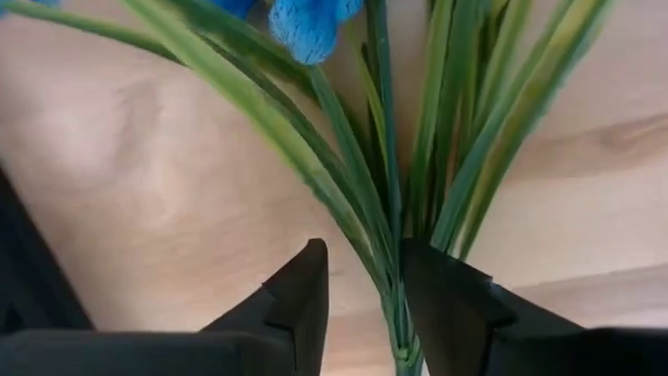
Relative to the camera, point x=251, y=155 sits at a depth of 12.4 cm.
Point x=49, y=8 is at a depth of 11.5 cm.
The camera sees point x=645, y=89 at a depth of 10.6 cm.
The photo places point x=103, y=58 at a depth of 11.9 cm.
